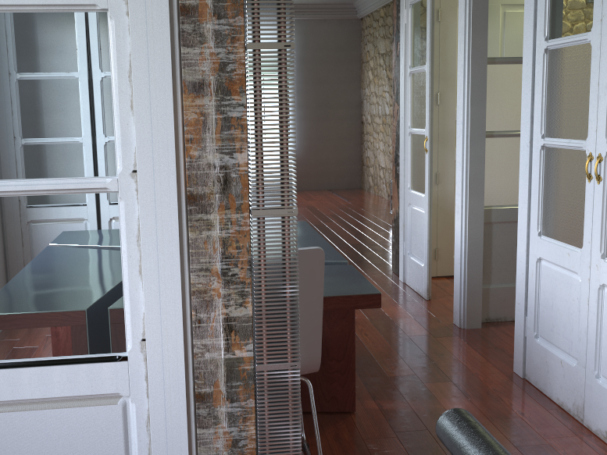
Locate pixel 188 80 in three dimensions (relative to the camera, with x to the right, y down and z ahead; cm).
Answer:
(-27, -35, 163)

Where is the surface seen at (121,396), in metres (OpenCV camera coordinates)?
(-0.47, 0.43, 1.77)

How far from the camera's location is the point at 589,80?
2.81 m

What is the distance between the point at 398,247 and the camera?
554cm

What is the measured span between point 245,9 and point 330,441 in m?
1.85

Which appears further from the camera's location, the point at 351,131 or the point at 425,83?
the point at 351,131

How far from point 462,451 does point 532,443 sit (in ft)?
7.74

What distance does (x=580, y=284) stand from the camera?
9.68 feet

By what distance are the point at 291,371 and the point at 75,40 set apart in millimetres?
969

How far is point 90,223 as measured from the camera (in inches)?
66.3

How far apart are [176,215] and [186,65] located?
36cm

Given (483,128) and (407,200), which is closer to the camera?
(483,128)

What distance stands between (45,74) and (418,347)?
2.83 m

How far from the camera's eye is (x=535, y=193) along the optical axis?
10.7 ft

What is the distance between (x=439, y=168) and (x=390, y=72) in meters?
4.70

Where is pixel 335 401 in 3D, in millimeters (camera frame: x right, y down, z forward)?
(141, 770, 3082)

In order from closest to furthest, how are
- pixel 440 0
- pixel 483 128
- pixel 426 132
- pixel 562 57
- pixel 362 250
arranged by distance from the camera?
pixel 562 57, pixel 483 128, pixel 426 132, pixel 440 0, pixel 362 250

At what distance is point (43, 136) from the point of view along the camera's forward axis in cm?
163

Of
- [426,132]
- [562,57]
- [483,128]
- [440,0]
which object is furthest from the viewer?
[440,0]

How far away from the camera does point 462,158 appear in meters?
4.09

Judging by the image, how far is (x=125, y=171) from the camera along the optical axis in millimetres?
1662

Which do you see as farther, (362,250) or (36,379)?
(362,250)

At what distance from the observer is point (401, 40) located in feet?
16.8
